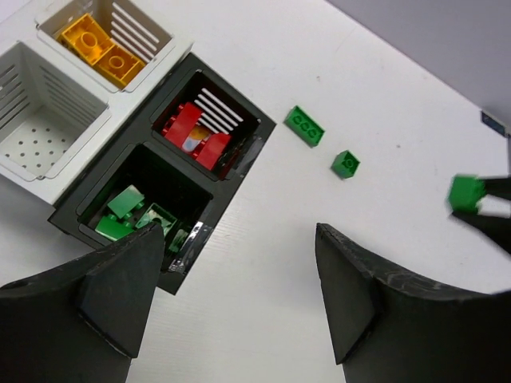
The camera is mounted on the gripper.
1. How big is the gap between the gripper tips and the small green lego seen at 467,191, in millimetres?
269 millimeters
